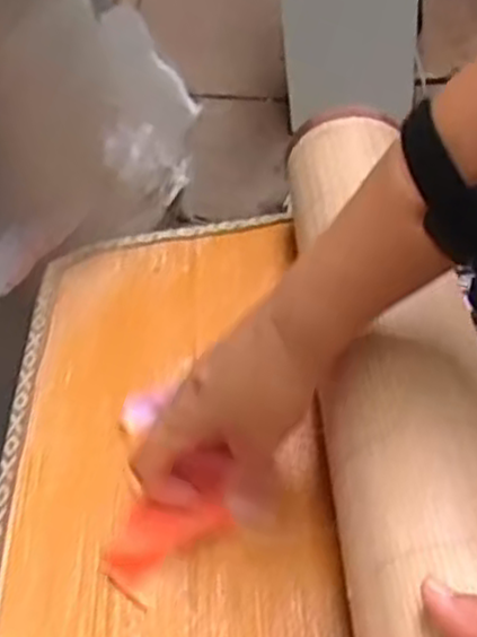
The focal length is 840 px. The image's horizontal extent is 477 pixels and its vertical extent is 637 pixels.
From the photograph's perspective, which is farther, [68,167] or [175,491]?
[68,167]

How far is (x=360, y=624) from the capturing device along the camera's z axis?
1.306 ft

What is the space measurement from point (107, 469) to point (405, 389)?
208 mm

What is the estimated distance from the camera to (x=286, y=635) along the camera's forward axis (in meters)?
0.468

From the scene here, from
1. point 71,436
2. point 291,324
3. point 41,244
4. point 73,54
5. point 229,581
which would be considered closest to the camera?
point 291,324

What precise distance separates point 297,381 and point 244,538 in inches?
4.33

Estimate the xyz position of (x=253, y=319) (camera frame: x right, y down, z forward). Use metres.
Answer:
(0.008, -0.001, 0.448)

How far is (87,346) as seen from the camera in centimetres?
63.3

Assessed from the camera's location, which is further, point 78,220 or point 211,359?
point 78,220

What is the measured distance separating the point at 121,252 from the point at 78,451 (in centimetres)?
18.7

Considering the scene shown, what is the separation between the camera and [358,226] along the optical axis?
15.97 inches

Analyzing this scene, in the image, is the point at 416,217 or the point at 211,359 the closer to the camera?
the point at 416,217

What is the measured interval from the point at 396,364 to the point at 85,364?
256 millimetres

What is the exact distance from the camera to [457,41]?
5.130 feet

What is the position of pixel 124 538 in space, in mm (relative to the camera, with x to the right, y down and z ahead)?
(-65, 125, 513)

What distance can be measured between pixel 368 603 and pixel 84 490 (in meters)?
0.217

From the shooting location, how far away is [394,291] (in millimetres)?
415

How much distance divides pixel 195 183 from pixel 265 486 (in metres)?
0.873

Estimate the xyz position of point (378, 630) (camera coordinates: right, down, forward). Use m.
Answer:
(0.062, 0.135, 0.388)

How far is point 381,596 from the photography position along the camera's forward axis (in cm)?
39.2

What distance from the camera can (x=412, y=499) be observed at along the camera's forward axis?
1.331 ft

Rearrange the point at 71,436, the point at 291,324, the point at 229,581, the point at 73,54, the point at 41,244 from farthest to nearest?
the point at 41,244
the point at 73,54
the point at 71,436
the point at 229,581
the point at 291,324

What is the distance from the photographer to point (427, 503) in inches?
15.89
